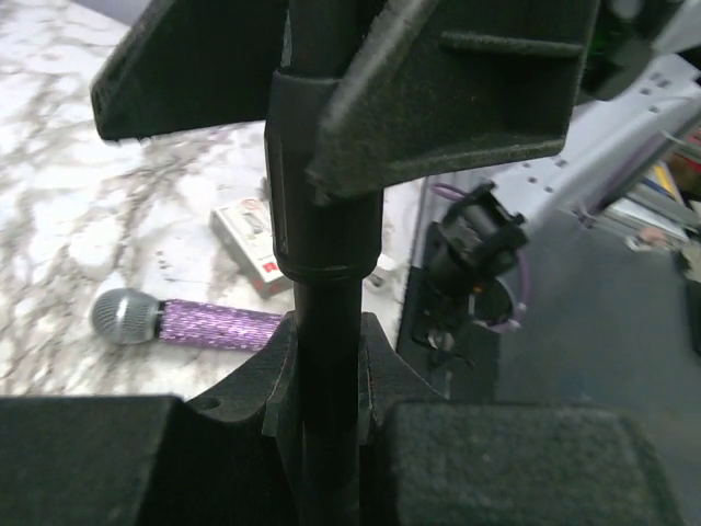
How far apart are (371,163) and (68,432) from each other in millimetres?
62

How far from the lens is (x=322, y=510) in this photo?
0.395ft

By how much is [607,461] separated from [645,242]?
0.877 metres

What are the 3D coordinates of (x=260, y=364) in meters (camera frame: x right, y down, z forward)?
(-0.021, 0.022, 0.096)

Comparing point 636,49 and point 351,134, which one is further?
point 636,49

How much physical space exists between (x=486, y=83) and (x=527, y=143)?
2.4cm

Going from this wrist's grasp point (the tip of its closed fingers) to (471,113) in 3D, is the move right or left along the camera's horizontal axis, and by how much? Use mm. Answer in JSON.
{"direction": "right", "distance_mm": 32}

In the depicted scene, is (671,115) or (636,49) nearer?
(636,49)

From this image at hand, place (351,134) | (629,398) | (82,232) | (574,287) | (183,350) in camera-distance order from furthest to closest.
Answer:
(574,287), (629,398), (82,232), (183,350), (351,134)

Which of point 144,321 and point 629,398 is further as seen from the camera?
point 629,398

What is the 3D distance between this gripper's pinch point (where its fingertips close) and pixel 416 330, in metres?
0.359

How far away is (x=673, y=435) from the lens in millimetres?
534

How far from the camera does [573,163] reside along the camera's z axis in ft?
1.332

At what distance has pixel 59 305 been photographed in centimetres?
39.0

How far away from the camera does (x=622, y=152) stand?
16.01 inches

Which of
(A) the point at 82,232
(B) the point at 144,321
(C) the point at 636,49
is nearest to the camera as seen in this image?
(C) the point at 636,49

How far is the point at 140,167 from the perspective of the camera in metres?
0.511

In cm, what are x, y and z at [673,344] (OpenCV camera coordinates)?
(48.0, 11.5, 63.8)

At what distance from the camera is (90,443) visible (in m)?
0.032

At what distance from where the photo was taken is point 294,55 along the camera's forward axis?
0.079m

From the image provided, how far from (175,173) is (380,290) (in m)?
0.288

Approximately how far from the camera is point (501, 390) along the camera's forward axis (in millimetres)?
488

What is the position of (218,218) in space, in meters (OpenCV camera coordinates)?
(-0.148, -0.054, 0.469)

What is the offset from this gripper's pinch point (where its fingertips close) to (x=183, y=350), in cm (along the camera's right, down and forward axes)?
(-15.4, 5.8, 25.3)

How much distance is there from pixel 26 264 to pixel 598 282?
74.3 centimetres

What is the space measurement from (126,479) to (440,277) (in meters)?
0.502

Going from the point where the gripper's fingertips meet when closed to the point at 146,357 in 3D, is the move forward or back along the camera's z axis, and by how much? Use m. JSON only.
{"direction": "forward", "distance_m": 0.239}
